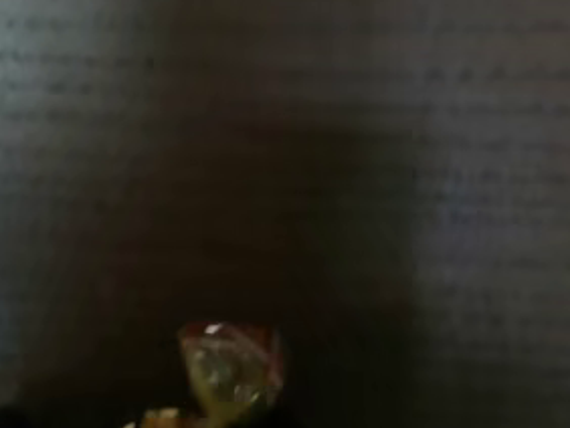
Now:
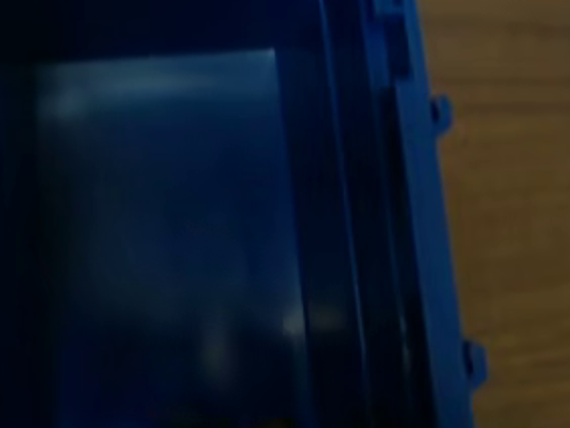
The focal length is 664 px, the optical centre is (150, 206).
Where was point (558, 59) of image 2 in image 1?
out of view
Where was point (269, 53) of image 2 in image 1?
out of view
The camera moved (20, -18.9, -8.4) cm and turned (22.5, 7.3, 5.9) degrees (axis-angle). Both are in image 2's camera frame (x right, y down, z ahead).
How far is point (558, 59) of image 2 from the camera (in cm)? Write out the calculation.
In image 1: out of view, so can't triangulate
Estimated depth ≈ 23.0 cm
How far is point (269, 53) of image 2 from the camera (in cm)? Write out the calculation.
In image 1: out of view, so can't triangulate
Estimated depth ≈ 22.0 cm
